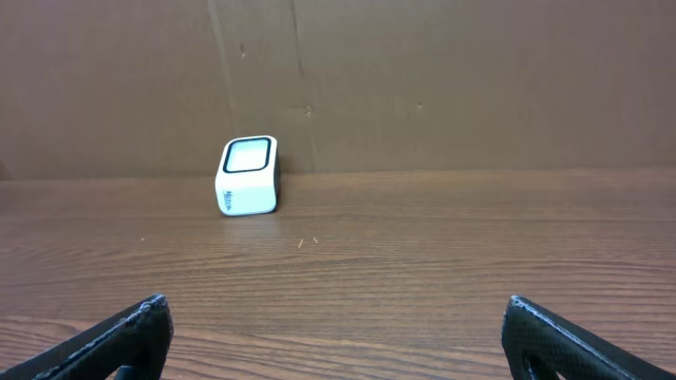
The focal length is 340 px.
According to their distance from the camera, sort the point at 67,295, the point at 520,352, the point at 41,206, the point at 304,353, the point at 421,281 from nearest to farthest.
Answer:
the point at 520,352 → the point at 304,353 → the point at 421,281 → the point at 67,295 → the point at 41,206

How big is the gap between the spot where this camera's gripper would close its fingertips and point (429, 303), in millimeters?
270

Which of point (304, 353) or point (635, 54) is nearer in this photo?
point (304, 353)

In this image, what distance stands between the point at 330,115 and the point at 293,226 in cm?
22.4

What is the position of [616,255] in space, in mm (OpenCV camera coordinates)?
(307, 74, 370)

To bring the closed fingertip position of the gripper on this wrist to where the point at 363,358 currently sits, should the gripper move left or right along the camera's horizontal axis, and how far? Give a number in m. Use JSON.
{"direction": "right", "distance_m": 0.025}

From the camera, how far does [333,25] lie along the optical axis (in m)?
0.55

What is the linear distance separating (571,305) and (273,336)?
0.917 feet

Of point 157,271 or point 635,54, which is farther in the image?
point 635,54

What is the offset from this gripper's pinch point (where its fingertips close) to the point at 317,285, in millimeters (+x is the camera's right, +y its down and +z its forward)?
(-19, 71, 279)

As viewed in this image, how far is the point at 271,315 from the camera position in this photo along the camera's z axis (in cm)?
34.2

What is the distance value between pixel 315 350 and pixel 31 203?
0.69 metres

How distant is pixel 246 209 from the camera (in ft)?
1.72

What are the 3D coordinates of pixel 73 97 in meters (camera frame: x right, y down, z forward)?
(-0.538, -0.187, 0.697)

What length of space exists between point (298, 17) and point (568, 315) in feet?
1.75

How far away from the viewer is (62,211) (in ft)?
2.01

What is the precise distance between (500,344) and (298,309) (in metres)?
0.19

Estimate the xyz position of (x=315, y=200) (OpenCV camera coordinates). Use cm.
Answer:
(-3.2, 1.9, 55.7)

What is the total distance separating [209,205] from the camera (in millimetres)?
579

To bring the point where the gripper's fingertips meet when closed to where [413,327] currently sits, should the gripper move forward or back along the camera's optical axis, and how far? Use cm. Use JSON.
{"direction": "forward", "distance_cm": 21.6}

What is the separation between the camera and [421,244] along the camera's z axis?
1.389 ft

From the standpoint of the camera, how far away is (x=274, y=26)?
562 mm

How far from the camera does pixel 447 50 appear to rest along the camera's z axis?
1.737 feet

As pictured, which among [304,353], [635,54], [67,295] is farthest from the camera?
[635,54]

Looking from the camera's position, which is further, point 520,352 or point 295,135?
point 295,135

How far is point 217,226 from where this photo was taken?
510 millimetres

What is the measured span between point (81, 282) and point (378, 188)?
1.417 feet
